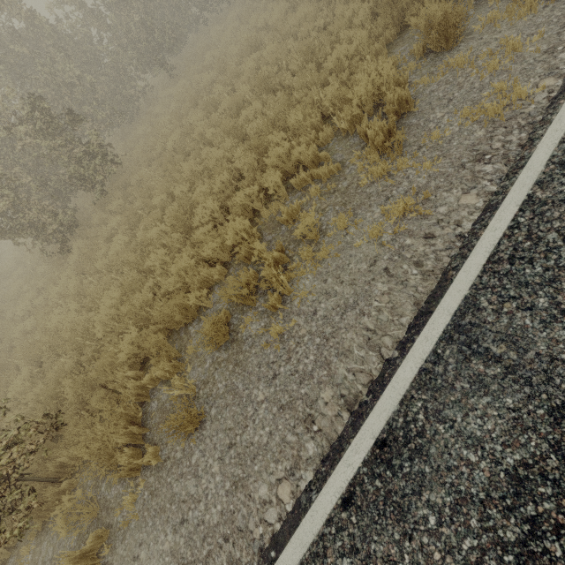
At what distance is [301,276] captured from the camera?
430cm

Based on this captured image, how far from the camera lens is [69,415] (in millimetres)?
5434

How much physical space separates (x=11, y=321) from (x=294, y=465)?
11024mm

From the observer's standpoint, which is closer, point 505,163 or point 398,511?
point 398,511

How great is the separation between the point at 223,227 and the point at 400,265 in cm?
382

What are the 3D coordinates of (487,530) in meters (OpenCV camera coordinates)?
(1.44, 1.74, 1.99)

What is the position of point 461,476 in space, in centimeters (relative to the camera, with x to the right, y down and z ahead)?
(139, 151, 220)

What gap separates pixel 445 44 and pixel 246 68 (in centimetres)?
670

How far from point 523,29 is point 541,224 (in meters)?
3.92

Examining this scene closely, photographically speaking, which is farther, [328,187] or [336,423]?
[328,187]

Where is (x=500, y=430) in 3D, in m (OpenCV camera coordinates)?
(1.70, 1.15, 2.21)

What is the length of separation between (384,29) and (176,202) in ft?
21.4

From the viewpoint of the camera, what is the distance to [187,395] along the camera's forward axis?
171 inches

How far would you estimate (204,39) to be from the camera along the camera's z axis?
16875mm

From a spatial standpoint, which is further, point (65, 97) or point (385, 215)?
point (65, 97)

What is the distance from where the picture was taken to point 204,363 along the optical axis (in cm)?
447

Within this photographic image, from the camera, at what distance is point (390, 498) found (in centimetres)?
237

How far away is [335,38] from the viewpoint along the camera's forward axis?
746cm

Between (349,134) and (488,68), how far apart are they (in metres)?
2.20

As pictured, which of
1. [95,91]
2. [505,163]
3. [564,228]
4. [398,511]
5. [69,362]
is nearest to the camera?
[398,511]

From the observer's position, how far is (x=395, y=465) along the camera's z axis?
2.46m

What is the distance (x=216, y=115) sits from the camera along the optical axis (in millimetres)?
9406

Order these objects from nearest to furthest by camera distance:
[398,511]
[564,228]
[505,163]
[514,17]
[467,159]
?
1. [398,511]
2. [564,228]
3. [505,163]
4. [467,159]
5. [514,17]
